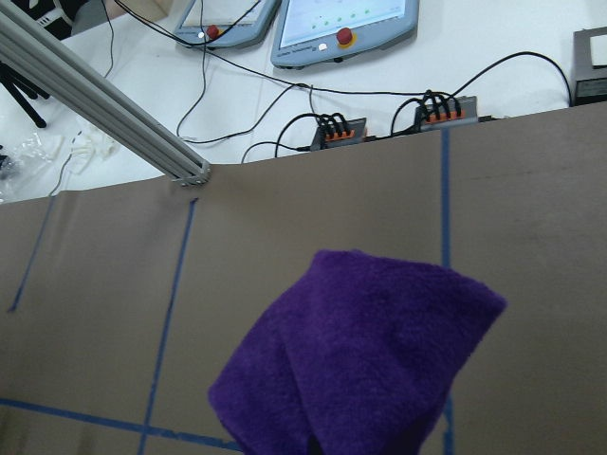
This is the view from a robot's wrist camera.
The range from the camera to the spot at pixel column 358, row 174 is 595 mm.
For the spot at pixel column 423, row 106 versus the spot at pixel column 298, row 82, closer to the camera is the spot at pixel column 423, row 106.
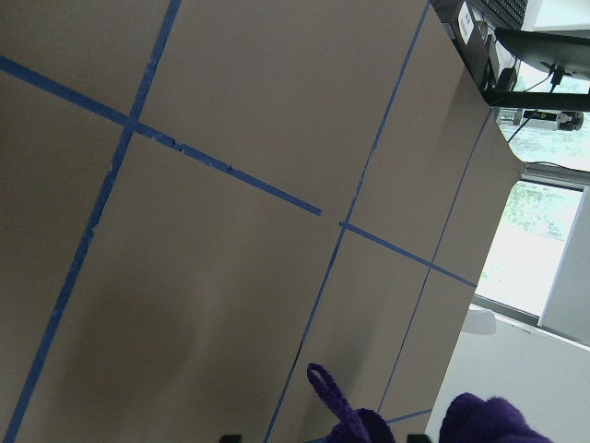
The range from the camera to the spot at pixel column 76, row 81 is 353 mm.
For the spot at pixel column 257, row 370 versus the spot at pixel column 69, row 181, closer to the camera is the spot at pixel column 69, row 181.
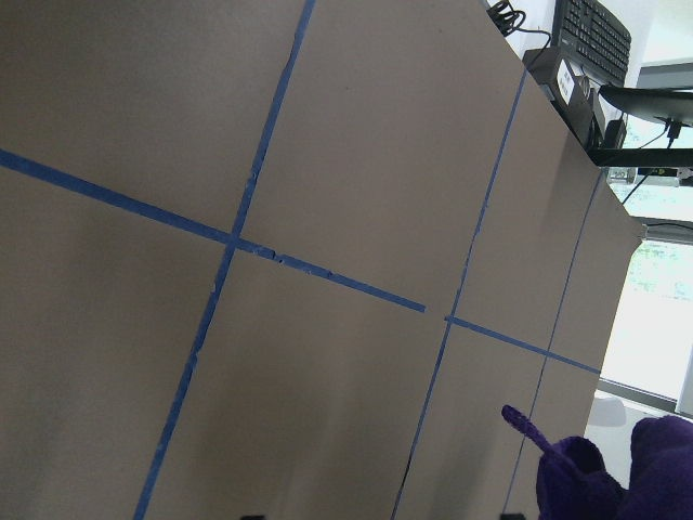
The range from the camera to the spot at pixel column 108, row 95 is 346 mm.
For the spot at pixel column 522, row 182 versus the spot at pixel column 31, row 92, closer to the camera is the spot at pixel column 31, row 92.
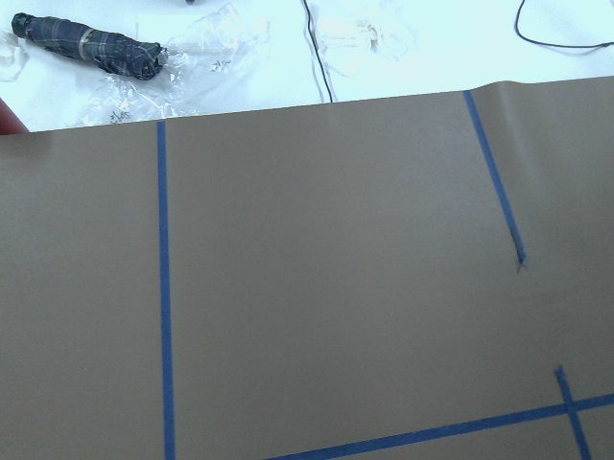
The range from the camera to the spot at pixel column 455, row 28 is 815 mm.
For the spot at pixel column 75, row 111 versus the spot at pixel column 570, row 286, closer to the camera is the spot at pixel column 570, row 286.
